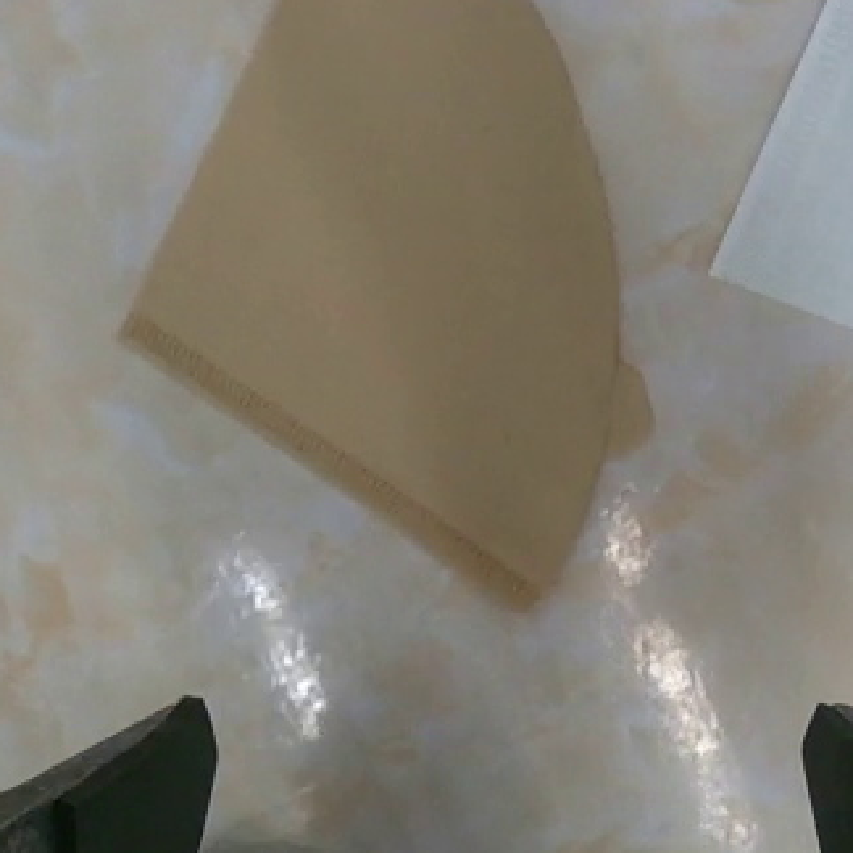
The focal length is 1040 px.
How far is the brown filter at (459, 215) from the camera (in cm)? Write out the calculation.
Actual span ~ 10.0 cm
Opposite edges: (308, 465), (557, 56)
Span in the image = sqrt((557 - 308)**2 + (465 - 56)**2) = 479 px
Depth = focal length * actual span / span in the image = 1040 * 10.0 / 479 = 21.7 cm
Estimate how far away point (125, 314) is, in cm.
23.6
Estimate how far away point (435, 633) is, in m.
0.237
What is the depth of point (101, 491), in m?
0.249
